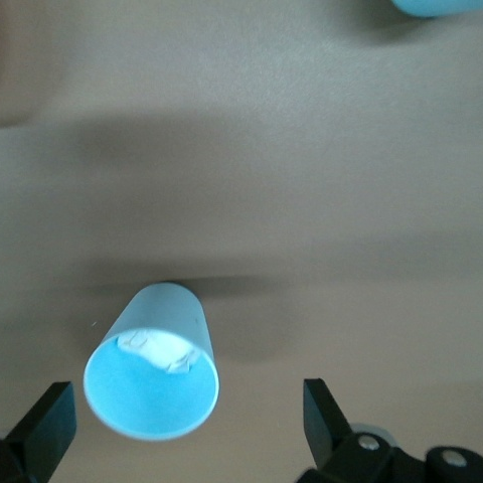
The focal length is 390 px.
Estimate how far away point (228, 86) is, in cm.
24.4
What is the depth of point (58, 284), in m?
0.289
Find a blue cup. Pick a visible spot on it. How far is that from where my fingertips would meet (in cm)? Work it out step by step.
Where the fingertips would meet: pixel (190, 384), depth ≈ 16.4 cm
Blue cup: pixel (154, 377), depth ≈ 27.8 cm
Forward = object depth - fingertip depth = 27.8 - 16.4 = 11.4 cm
Right of the fingertips ≈ -3.3 cm
Down from the fingertips ≈ 3.7 cm
Distance = √(forward² + right² + down²) = √(11.4² + (-3.3)² + 3.7²) = 12.4 cm
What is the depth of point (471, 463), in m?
0.093
